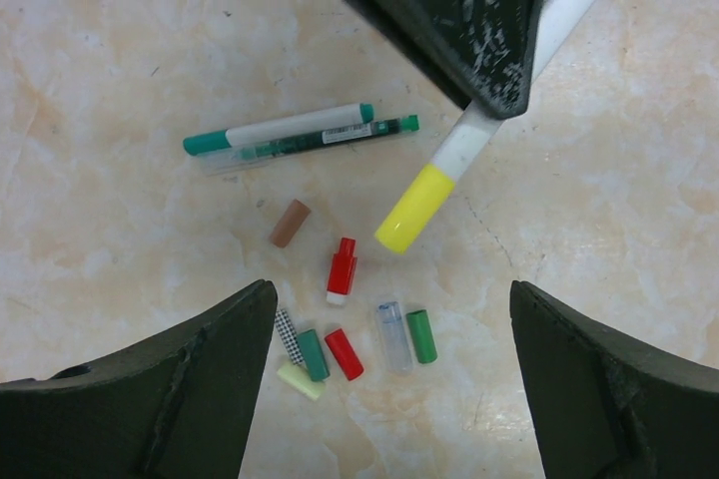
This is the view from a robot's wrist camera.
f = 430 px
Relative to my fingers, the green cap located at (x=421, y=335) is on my right.
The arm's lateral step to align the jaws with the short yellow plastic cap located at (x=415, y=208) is 0.008m right.
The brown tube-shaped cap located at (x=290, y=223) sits 0.134m from the gripper's fingertips.
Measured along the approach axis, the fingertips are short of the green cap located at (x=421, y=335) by 0.039m.
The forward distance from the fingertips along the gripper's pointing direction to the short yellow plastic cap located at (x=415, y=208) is 0.016m.
